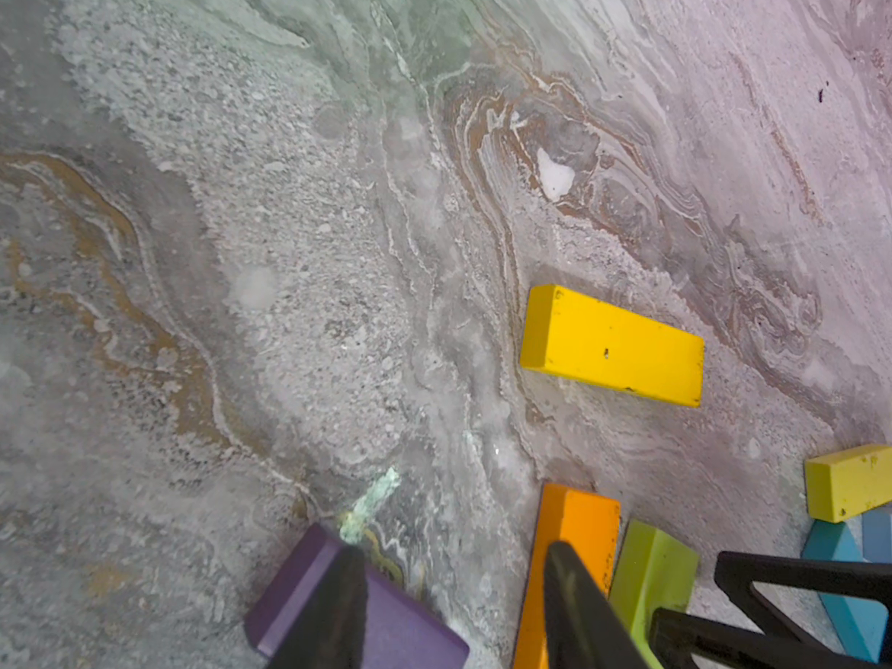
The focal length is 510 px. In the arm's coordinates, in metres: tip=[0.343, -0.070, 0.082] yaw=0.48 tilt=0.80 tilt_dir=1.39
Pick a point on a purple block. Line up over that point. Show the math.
Purple block: pixel (410, 650)
Where the gripper would land: (331, 485)
Gap right in the picture ≈ 0.019 m
Gap up in the picture ≈ -0.043 m
Picture right, in the arm's axes = (cos(yaw), sin(yaw)) = (cos(0.48), sin(0.48)) = (0.887, 0.462)
Picture up, in the arm's axes = (-sin(yaw), cos(yaw)) = (-0.462, 0.887)
Move = gap right · picture right + gap up · picture up = 0.019 · (0.887, 0.462) + (-0.043) · (-0.462, 0.887) = (0.037, -0.029) m
Target = tip + move = (0.343, -0.070) + (0.037, -0.029) = (0.380, -0.099) m
Distance to move = √(0.037² + (-0.029)²) = 0.047 m
Lined up to begin with (within 0.02 m)? 0.047 ≥ 0.02, so no
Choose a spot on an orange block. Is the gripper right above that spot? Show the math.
Orange block: pixel (582, 524)
Where the gripper would land: (331, 485)
Gap right in the picture ≈ 0.088 m
Gap up in the picture ≈ -0.021 m
Picture right, in the arm's axes = (cos(yaw), sin(yaw)) = (cos(0.48), sin(0.48)) = (0.887, 0.462)
Picture up, in the arm's axes = (-sin(yaw), cos(yaw)) = (-0.462, 0.887)
Move = gap right · picture right + gap up · picture up = 0.088 · (0.887, 0.462) + (-0.021) · (-0.462, 0.887) = (0.088, 0.022) m
Target = tip + move = (0.343, -0.070) + (0.088, 0.022) = (0.431, -0.048) m
Distance to move = √(0.088² + 0.022²) = 0.091 m
Lined up (within 0.02 m)? 0.091 ≥ 0.02, so no
